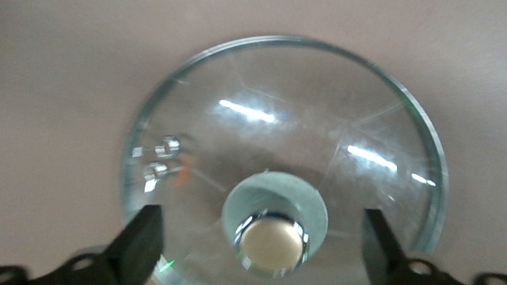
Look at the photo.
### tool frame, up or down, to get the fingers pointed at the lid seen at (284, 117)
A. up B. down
A.

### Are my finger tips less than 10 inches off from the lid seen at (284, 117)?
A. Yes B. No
A.

